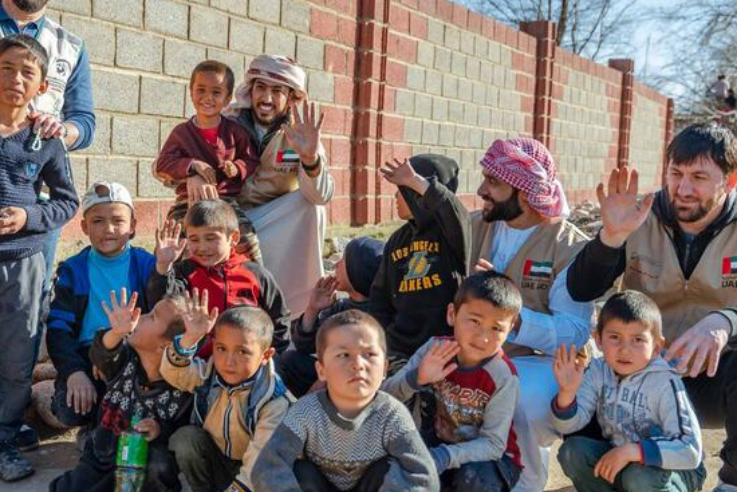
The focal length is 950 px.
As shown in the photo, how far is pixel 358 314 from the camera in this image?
2.96 metres

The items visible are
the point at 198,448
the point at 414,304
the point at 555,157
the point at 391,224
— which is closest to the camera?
the point at 198,448

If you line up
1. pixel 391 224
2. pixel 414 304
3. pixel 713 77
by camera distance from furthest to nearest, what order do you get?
pixel 713 77 > pixel 391 224 > pixel 414 304

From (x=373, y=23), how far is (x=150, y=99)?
3134 mm

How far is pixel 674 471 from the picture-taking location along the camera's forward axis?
319 centimetres

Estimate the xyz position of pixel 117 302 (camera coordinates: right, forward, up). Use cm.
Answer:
(-98, 365, -22)

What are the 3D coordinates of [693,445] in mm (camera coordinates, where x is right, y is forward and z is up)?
(1070, 3185, -658)

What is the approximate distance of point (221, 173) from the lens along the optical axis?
461 centimetres

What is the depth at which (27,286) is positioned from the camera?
3.73 m

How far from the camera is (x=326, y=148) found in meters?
8.11

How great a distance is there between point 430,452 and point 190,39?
4.04 metres

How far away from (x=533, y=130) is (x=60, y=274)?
404 inches

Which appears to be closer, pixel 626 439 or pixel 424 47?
pixel 626 439

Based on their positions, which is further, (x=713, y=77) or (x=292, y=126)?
(x=713, y=77)

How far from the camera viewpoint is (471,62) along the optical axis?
435 inches

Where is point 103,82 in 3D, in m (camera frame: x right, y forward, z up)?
(-1.59, 5.62, 0.98)

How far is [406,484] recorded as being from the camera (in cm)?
286

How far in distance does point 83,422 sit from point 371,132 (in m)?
5.40

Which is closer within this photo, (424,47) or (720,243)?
(720,243)

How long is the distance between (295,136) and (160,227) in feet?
6.72

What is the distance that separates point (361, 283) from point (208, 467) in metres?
1.36

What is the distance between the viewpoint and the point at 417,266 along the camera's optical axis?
393 centimetres

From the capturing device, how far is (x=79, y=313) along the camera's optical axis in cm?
388
